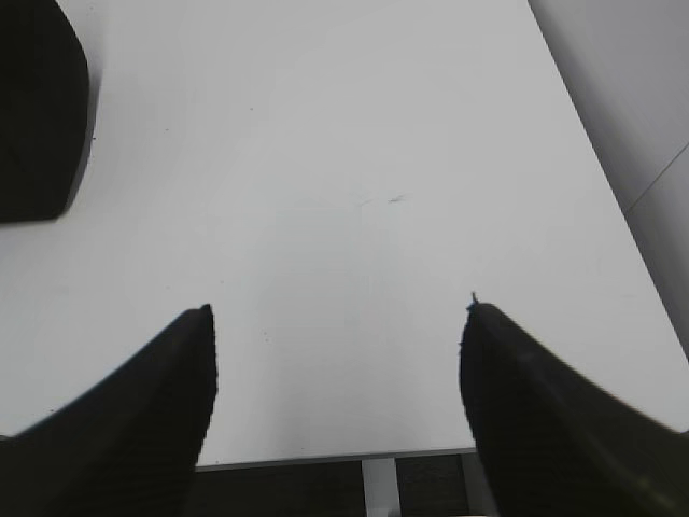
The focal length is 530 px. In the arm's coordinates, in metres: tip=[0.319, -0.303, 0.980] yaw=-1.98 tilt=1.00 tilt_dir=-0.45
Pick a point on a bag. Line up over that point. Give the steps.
Bag: at (38, 120)
Going straight down, the gripper lands at: (314, 485)
Gap right in the picture ≈ -0.179 m
Gap up in the picture ≈ 0.208 m
Picture right, in the arm's axes = (cos(yaw), sin(yaw)) = (cos(-1.98), sin(-1.98)) = (-0.398, -0.917)
Picture up, in the arm's axes = (-sin(yaw), cos(yaw)) = (0.917, -0.398)
Move = gap right * picture right + gap up * picture up = -0.179 * (-0.398, -0.917) + 0.208 * (0.917, -0.398) = (0.262, 0.081) m
Goal = tip + move = (0.319, -0.303) + (0.262, 0.081) = (0.581, -0.222) m
Length of the move = sqrt(0.262^2 + 0.081^2) = 0.274 m
Already lined up (within 0.02 m)? 0.274 >= 0.02, so no
